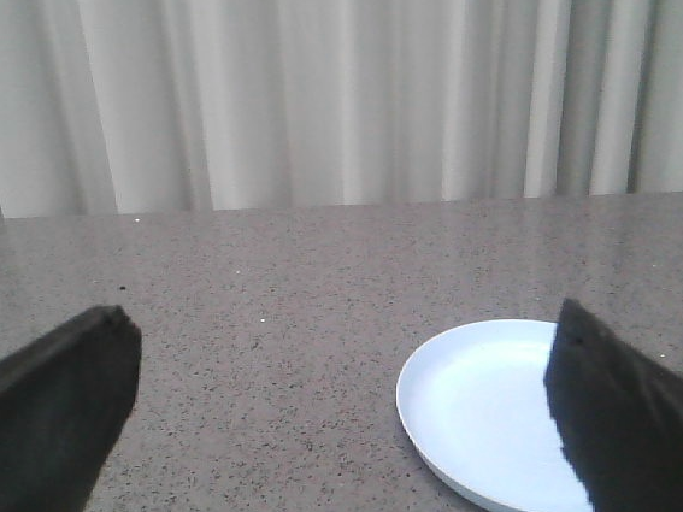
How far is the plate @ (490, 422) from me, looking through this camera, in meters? 0.400 m
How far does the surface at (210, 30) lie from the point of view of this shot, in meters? 0.682 m
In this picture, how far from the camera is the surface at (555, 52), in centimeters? 68.8 cm
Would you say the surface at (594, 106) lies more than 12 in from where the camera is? Yes
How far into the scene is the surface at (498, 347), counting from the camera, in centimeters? 46.2 cm
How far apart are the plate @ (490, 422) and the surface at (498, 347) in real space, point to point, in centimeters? 7.7 cm
